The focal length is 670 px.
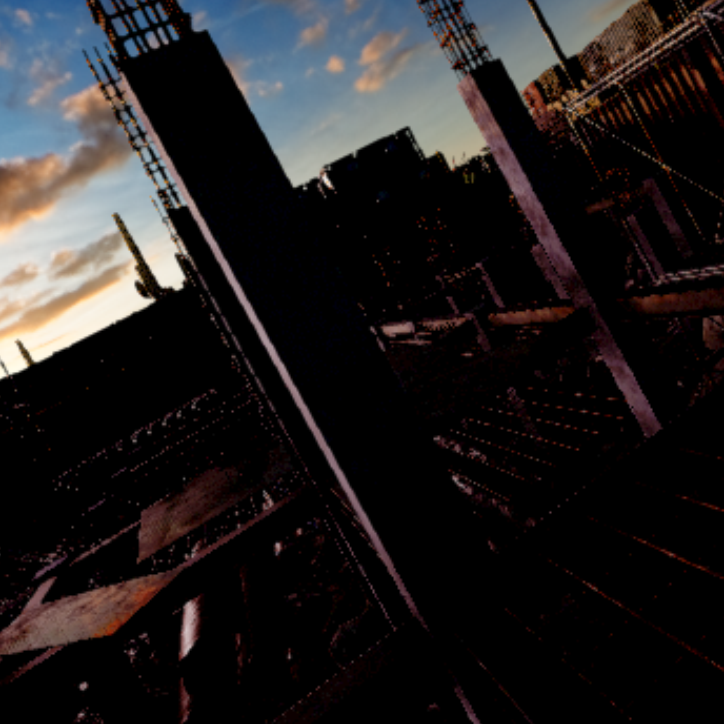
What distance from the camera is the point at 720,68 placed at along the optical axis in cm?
1076

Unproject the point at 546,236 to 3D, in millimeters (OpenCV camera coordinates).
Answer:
(2990, -2074, 10497)

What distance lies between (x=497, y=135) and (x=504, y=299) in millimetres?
16367

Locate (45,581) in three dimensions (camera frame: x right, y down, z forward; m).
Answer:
(-5.71, 3.81, 13.57)

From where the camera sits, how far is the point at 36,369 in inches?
1339

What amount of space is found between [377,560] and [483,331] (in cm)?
699

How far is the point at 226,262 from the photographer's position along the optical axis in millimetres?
4255

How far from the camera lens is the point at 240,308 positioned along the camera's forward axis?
9.19 meters

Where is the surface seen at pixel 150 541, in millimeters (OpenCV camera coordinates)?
(-3353, 2741, 11768)

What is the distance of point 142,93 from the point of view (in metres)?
4.09

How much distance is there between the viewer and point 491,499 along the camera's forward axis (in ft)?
38.3

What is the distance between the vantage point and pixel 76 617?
9.89 metres

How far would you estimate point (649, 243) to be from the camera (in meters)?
16.1

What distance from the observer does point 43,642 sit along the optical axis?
964cm
